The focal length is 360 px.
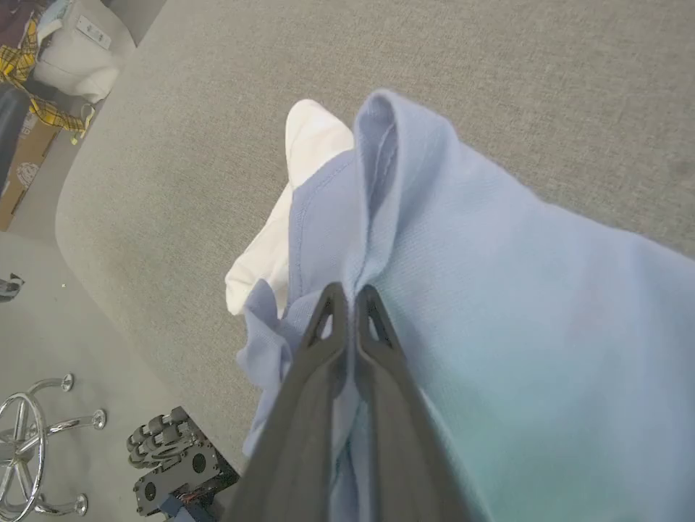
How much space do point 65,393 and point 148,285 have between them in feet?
3.99

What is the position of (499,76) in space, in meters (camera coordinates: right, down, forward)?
(0.082, -0.099, 0.193)

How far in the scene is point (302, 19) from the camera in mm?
276

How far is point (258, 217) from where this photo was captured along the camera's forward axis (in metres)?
0.25

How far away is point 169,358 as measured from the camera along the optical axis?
26.5 cm

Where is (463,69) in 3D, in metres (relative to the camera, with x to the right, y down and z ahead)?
(0.066, -0.109, 0.203)

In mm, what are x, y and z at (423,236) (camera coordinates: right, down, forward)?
(26, -8, 123)

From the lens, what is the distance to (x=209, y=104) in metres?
0.30

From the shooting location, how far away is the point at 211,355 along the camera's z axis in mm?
247

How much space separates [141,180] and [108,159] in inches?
3.10

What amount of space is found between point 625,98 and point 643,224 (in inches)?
2.42

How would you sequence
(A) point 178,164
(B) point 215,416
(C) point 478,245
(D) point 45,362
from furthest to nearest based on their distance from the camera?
(D) point 45,362 → (A) point 178,164 → (B) point 215,416 → (C) point 478,245

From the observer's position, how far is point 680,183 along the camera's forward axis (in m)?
0.15

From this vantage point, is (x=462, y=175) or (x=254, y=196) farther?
(x=254, y=196)

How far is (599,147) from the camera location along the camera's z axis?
0.538 ft

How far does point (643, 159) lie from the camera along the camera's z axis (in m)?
0.15

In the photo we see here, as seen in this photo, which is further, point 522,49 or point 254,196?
point 254,196

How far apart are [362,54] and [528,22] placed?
3.90 inches

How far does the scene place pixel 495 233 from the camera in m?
0.13

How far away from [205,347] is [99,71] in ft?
4.14

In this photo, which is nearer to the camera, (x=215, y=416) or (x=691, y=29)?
(x=691, y=29)

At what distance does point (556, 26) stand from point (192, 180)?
0.27m

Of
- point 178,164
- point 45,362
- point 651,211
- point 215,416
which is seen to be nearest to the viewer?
point 651,211
